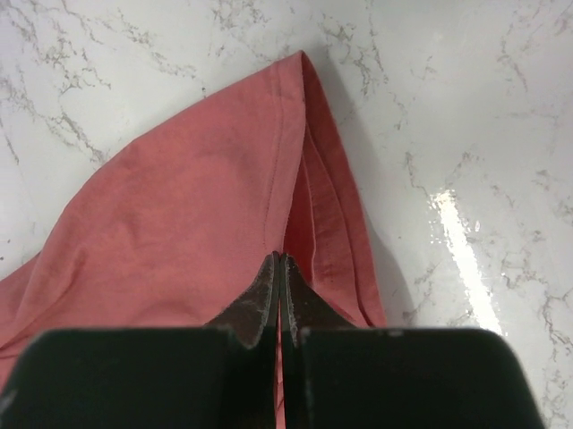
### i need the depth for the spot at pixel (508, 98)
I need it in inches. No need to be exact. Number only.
7

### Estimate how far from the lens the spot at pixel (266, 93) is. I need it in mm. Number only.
219

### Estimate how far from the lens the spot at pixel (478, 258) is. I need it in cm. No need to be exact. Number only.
21

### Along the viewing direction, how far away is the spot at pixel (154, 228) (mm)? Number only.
267

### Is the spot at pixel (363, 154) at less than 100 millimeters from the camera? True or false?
false

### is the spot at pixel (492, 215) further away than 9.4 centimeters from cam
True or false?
true

